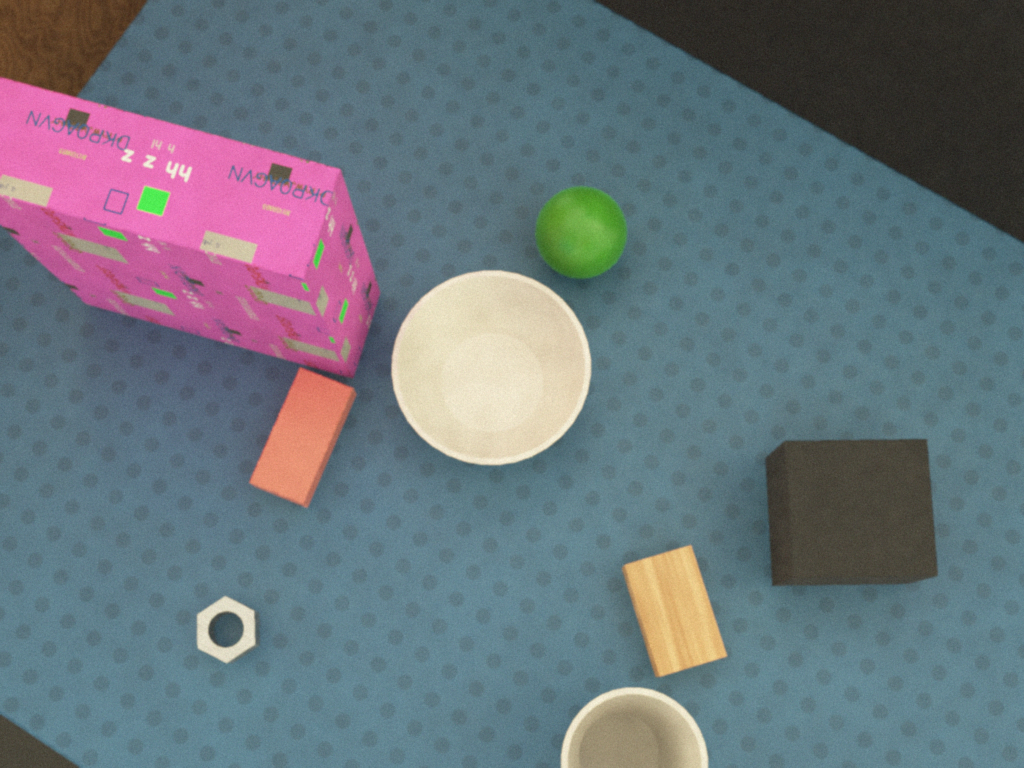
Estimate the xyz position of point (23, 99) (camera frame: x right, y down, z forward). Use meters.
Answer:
(-0.228, -0.133, 0.643)

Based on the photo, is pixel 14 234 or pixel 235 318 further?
pixel 235 318

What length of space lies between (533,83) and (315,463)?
0.28 meters

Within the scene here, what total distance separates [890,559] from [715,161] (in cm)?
27.0

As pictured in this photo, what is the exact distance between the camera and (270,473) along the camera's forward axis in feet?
2.60

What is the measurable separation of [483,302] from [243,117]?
0.20 meters

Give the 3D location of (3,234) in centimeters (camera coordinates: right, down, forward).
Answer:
(-31.2, -9.2, 84.3)

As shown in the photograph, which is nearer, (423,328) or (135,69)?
(423,328)

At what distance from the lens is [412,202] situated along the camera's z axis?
84.8 centimetres

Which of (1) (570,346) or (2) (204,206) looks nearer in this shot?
(2) (204,206)

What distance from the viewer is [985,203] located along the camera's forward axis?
121.9 centimetres

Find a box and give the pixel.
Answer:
(187,227)

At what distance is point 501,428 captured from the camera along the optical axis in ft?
2.67

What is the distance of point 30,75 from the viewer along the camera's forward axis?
107.5 cm

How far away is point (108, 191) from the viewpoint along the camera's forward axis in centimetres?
63.3

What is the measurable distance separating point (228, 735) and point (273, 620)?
68mm

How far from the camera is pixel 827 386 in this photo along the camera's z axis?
82.3 cm

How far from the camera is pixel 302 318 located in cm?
70.3
